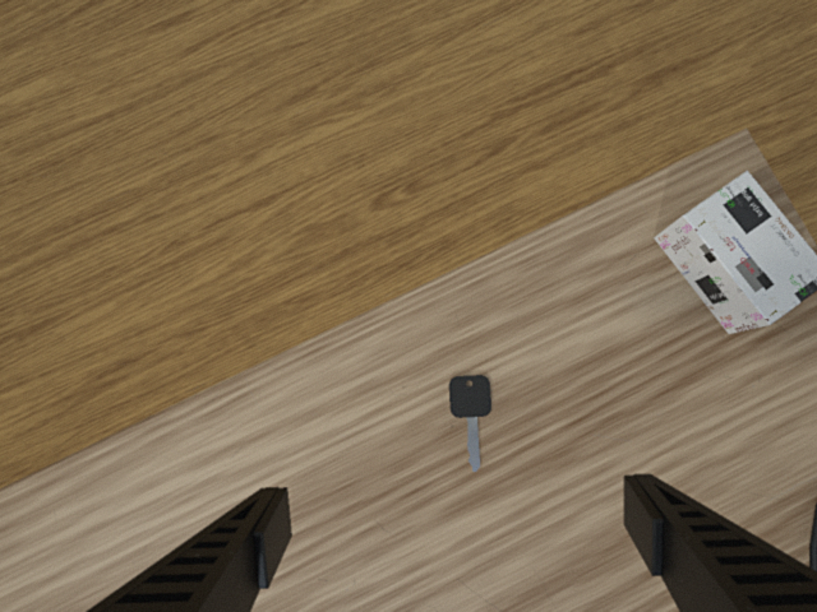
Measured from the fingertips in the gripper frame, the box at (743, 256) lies 6.4in right, 1.5in up and 8.1in forward.
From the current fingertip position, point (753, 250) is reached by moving 6.6in right, 1.7in up and 8.1in forward.
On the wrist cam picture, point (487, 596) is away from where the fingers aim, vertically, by 6.3in down.
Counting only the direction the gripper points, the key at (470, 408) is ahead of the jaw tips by 8.9in.
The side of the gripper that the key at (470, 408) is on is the right.
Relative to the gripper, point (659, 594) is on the right.
